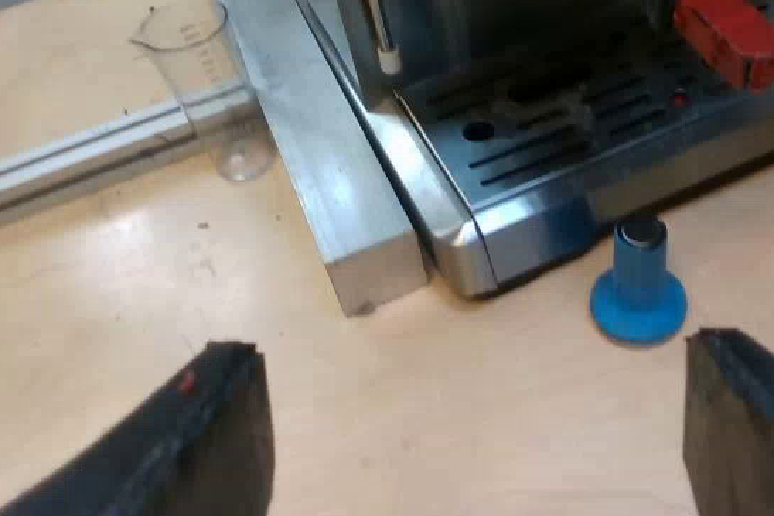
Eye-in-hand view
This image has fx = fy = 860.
the blue tamper at (638, 303) width across: 42 mm
estimated depth of the espresso machine at (541, 65): 526 mm
depth to the drip tray at (538, 115): 496 mm
